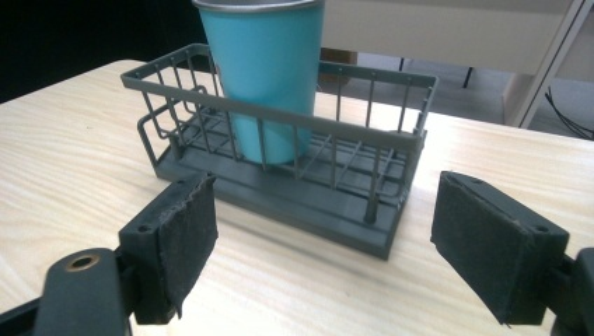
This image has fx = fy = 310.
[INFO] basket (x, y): (280, 122)
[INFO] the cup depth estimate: 18.6cm
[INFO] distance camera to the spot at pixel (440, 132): 35.4cm
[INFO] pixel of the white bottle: white bottle not found
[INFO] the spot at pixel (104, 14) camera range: 111.1cm
